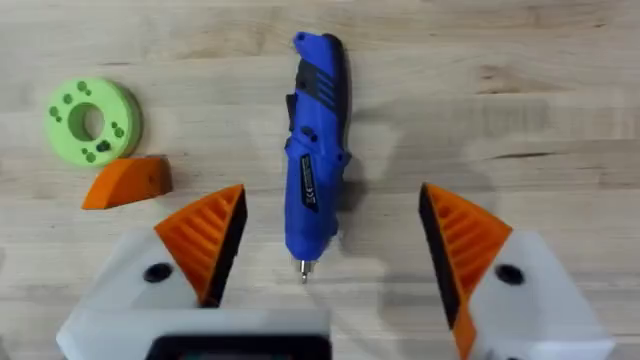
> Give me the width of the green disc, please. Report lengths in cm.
Width-wise, the green disc comes in at 9.1 cm.
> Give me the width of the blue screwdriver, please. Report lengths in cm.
Width-wise, the blue screwdriver comes in at 5.6 cm.
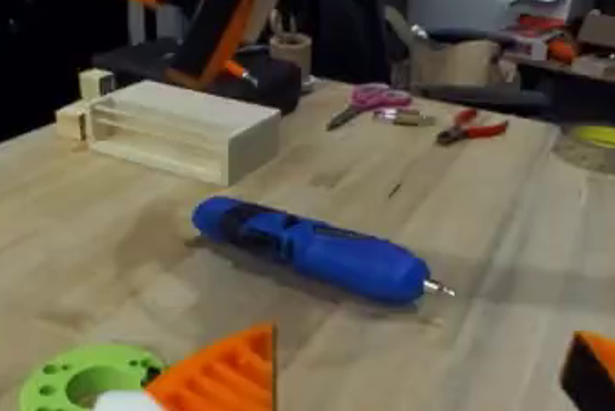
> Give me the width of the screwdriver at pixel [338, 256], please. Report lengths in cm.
Width-wise, the screwdriver at pixel [338, 256] comes in at 4.1 cm.
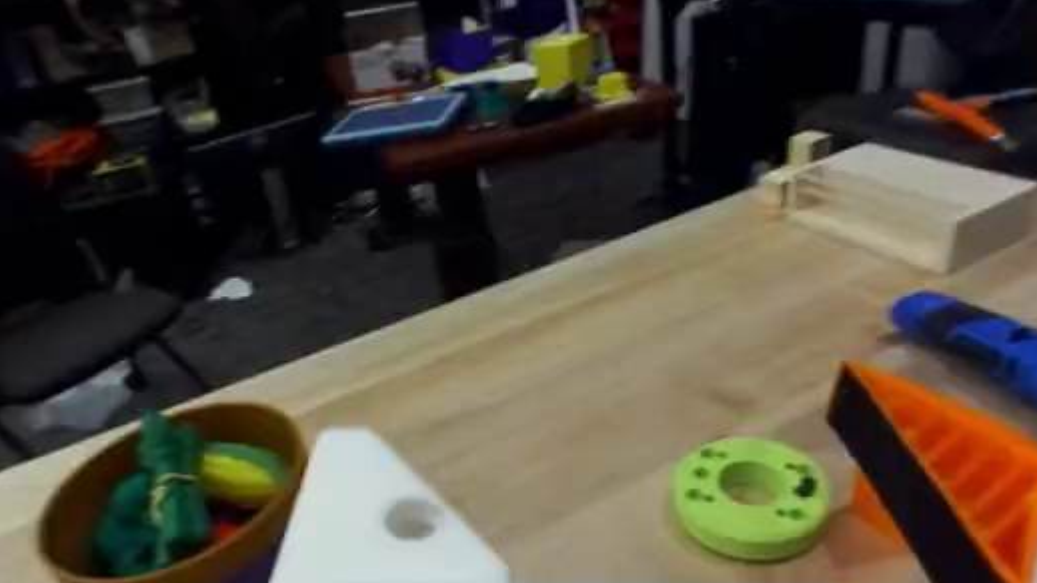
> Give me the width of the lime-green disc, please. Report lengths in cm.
Width-wise, the lime-green disc comes in at 8.6 cm.
